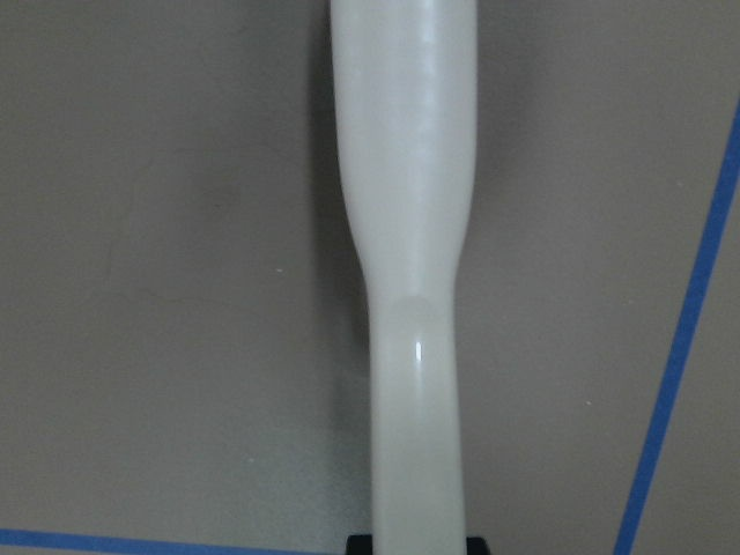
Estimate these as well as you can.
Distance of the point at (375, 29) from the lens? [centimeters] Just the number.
13.1
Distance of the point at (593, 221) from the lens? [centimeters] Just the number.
25.5
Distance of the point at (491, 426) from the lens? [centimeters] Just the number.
28.0
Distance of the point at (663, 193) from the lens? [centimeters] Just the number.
25.2
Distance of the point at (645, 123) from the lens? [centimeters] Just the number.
24.4
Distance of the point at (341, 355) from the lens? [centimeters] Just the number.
26.8
